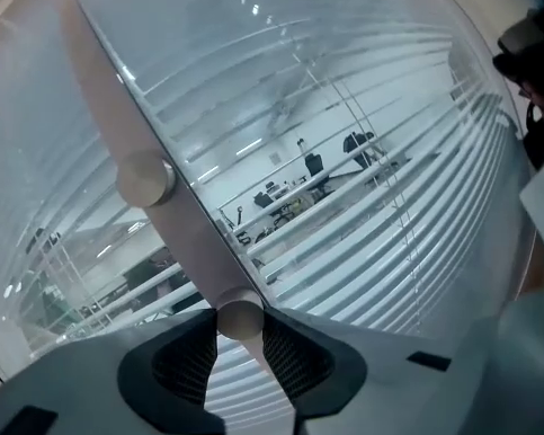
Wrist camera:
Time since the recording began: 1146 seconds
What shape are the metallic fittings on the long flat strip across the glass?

They are round, like short discs.

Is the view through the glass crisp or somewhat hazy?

Somewhat hazy, with reflections

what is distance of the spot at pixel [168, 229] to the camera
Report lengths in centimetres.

about 9.3 cm

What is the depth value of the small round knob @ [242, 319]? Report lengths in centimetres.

about 8.8 cm

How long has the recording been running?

The recording has been running for 1146 seconds.

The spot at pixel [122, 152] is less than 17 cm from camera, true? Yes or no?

yes

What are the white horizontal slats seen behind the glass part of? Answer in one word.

Blinds

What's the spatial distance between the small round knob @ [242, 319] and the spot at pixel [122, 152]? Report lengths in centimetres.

about 12.9 cm

